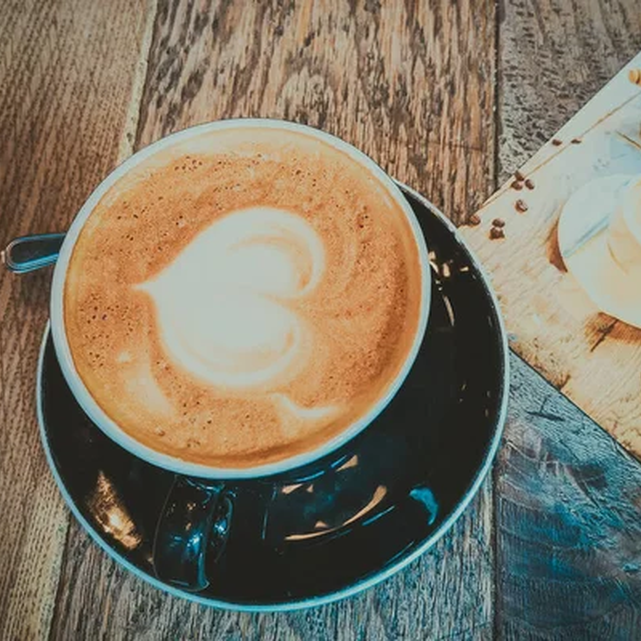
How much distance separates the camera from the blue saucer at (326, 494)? 22.9 cm
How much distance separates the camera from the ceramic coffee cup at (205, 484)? 20.6 cm
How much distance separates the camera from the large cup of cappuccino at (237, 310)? 22.5 cm
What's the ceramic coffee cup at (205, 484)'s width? 9.3 cm
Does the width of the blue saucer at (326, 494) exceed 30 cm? no
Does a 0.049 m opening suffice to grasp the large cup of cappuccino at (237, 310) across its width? no
